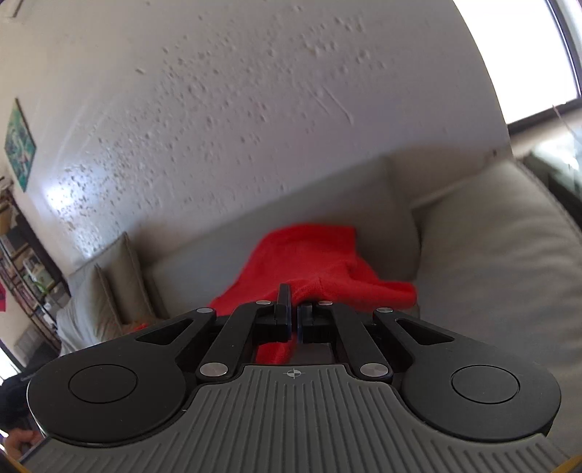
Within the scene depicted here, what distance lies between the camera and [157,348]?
64 mm

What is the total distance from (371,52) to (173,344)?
2.144 ft

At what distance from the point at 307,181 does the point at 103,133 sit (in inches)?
29.62

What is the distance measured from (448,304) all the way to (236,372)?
0.420 meters

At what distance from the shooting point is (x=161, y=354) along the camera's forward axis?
61mm

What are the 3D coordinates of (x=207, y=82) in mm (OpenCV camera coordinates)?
(-239, -390, 609)

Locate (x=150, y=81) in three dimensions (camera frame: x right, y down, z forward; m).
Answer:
(-0.434, -0.437, 0.623)

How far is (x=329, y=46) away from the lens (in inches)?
20.35

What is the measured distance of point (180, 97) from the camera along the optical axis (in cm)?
64.1

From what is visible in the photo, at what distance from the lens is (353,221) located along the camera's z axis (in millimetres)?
582

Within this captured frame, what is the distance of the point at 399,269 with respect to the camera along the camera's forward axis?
0.556m

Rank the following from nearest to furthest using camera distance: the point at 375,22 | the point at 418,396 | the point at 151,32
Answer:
the point at 418,396 → the point at 375,22 → the point at 151,32

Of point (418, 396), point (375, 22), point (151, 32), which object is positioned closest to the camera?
point (418, 396)

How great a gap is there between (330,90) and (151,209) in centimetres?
71.6

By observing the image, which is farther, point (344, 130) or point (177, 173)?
point (177, 173)

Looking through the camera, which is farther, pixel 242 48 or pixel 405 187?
pixel 405 187

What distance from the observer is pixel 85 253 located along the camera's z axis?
3.705 ft

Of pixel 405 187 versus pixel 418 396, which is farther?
pixel 405 187

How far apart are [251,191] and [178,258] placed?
0.343 metres

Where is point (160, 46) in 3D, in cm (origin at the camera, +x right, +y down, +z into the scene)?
(-39.0, -52.1, 56.2)

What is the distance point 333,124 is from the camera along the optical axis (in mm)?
617

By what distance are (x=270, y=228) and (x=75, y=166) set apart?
0.937 metres

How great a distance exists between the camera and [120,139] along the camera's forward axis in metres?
0.741
